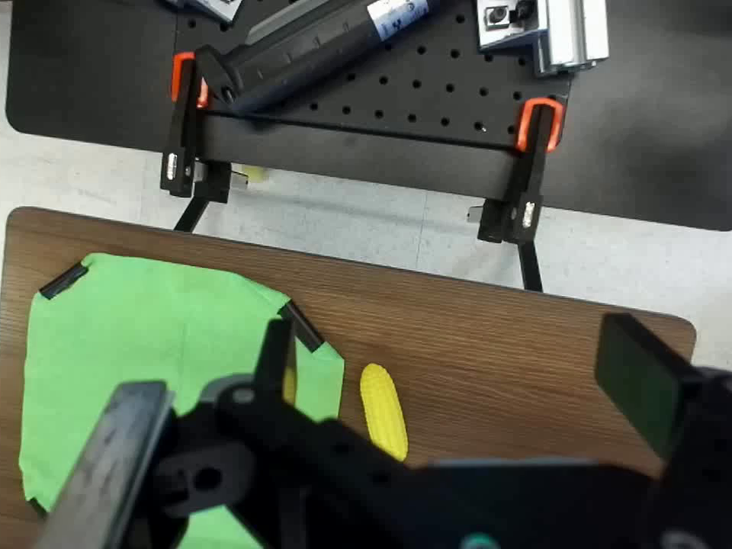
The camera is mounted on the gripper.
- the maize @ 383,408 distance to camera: 18.9 in
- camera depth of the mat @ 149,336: 20.7 in
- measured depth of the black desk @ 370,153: 20.0 in
